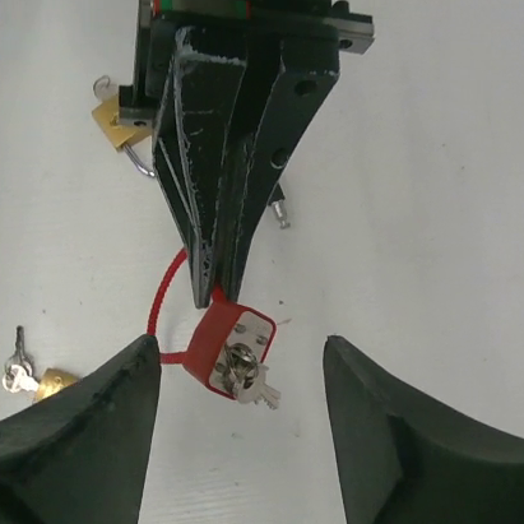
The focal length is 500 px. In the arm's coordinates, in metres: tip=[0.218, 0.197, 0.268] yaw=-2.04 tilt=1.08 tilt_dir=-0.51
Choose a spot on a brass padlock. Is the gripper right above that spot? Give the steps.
Brass padlock: at (123, 137)
Where the gripper would land: (237, 353)
Error right in the image: about -0.086 m
Error up in the image: about 0.190 m
Image right, in the arm's axes = (cos(yaw), sin(yaw)) = (cos(-2.04), sin(-2.04)) = (-0.452, -0.892)
Image up, in the arm's axes = (-sin(yaw), cos(yaw)) = (0.892, -0.452)
Move = error right * image right + error up * image up = -0.086 * (-0.452, -0.892) + 0.190 * (0.892, -0.452) = (0.208, -0.009) m
Goal = tip + move = (0.218, 0.197) + (0.208, -0.009) = (0.426, 0.188) m
Length of the move = sqrt(0.208^2 + (-0.009)^2) = 0.208 m
Lined up (within 0.02 m)? 0.208 >= 0.02, so no
